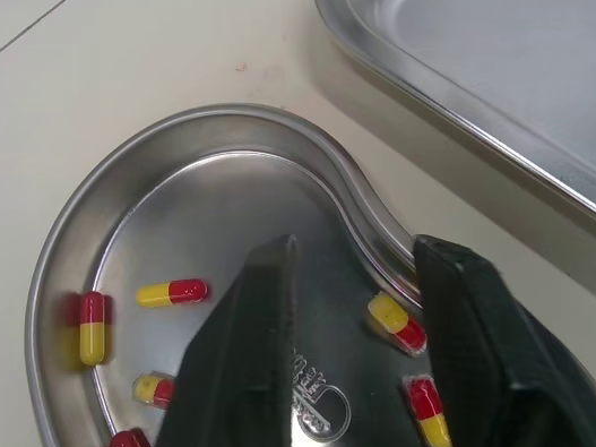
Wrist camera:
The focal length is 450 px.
Prompt: Where along the depth axis is the spot at pixel 230,28, counting from the camera (cm)? A rough figure will do. Format: JSON
Response: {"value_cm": 19}

Prompt: how far is the spot at pixel 153,36 from the spot at pixel 337,24 in real life
In cm, please. A rough figure will do. Format: JSON
Response: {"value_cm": 9}

Prompt: is the spot at pixel 473,215 nearer to camera compared to the spot at pixel 153,36
Format: JSON
Response: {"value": true}

Prompt: Check whether the spot at pixel 258,263 lies at a greater depth than the spot at pixel 337,24. Format: JSON
Response: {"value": false}

Prompt: Find the depth of the spot at pixel 550,252. In cm, please. A rough figure will do. Format: JSON
Response: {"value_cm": 13}

Prompt: is the spot at pixel 273,187 further away than 10 centimetres from cam
Format: JSON
Response: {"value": true}

Prompt: Could you tell me how far apart the spot at pixel 473,215 and the spot at pixel 230,28 really are (cm)? A rough figure will do. Format: JSON
Response: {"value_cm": 13}

